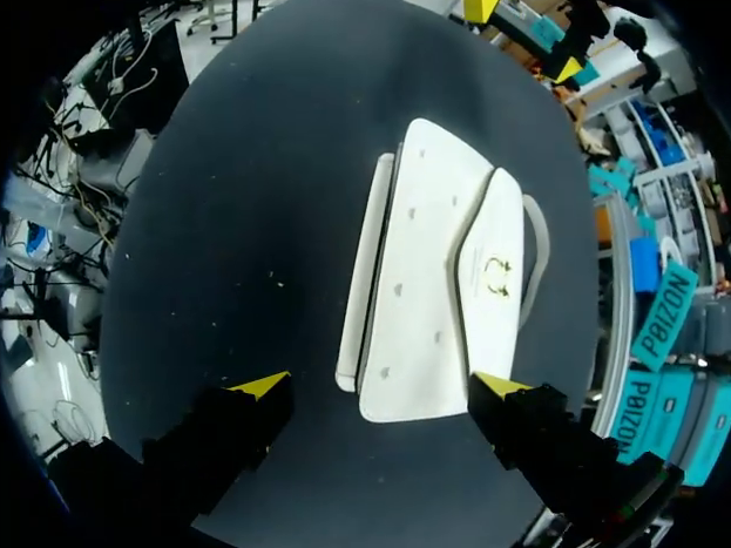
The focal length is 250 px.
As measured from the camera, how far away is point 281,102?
18.5 cm

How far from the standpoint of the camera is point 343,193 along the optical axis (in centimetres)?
19.3

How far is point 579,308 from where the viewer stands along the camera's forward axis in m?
0.288

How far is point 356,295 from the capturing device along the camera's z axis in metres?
0.185

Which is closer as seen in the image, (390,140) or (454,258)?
(454,258)

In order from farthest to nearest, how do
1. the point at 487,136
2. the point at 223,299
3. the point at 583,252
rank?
the point at 583,252 > the point at 487,136 > the point at 223,299

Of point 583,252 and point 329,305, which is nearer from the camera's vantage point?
point 329,305

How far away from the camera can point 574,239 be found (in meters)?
0.300

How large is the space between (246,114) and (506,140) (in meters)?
0.320

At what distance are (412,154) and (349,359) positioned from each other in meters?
0.151

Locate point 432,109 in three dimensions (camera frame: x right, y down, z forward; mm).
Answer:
(74, -191, 235)

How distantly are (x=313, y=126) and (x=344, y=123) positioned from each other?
2.9 cm

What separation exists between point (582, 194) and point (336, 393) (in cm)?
55.2

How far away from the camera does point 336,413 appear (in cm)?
17.1

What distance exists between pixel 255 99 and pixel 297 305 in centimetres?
20.0

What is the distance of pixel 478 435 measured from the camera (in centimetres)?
20.7

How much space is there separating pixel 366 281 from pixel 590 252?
44.0cm

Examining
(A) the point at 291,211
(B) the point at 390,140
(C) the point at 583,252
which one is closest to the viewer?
(A) the point at 291,211

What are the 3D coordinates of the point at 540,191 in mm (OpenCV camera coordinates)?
(248, -122, 279)

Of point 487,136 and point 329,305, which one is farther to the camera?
point 487,136

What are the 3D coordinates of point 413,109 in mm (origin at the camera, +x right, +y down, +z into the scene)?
(50, -181, 227)

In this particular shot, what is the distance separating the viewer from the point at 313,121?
193 millimetres

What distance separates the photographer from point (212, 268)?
158mm
